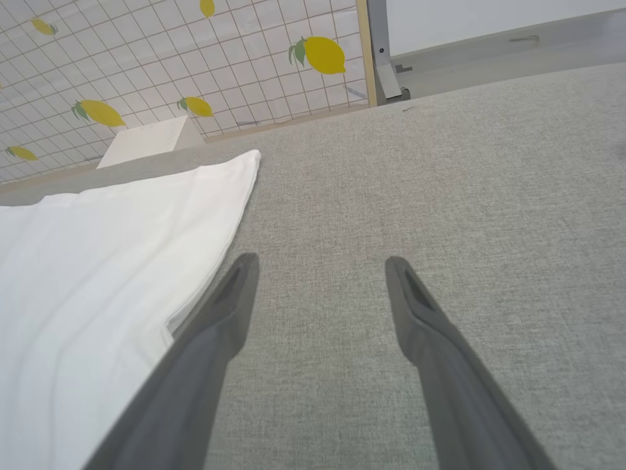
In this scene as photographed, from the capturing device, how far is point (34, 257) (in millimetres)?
265

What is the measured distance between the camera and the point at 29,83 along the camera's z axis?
0.76 metres

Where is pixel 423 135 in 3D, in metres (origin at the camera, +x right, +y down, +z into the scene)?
(0.086, -0.077, 0.250)

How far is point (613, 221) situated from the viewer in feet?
0.55

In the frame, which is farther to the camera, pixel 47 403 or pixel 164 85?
pixel 164 85

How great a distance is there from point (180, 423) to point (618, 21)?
123.7 centimetres

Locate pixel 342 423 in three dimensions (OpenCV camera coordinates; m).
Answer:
(0.013, 0.083, 0.142)

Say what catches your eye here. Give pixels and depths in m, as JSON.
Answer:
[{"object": "white box", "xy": [151, 140], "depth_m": 0.800}, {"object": "lemon-patterned tiled wall", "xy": [121, 51], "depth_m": 0.701}]

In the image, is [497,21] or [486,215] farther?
[497,21]

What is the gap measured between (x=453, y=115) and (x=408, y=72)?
77.9 cm

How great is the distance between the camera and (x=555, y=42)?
0.84 m

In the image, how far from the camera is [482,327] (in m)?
0.15

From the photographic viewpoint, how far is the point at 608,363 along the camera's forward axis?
0.13 meters

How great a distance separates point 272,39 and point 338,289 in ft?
2.22

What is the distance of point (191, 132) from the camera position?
2.734 ft

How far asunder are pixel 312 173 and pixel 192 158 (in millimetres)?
144

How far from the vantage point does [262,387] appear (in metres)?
0.16

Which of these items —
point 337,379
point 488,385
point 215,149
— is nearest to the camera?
point 488,385
